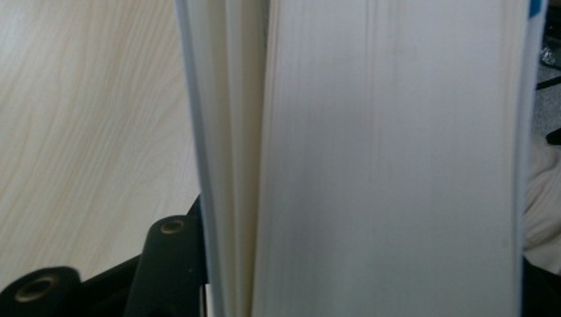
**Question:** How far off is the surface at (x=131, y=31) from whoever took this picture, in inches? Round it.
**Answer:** Approximately 12 in.

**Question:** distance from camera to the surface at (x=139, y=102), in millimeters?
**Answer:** Approximately 285 mm.

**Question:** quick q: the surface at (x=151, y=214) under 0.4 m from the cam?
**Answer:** yes

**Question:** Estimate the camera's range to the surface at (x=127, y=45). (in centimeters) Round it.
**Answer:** The surface at (x=127, y=45) sits about 29 cm away.

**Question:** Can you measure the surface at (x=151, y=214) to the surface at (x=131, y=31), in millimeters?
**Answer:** Close to 192 mm.

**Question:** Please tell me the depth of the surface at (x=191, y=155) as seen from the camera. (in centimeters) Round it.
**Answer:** Close to 28 cm.

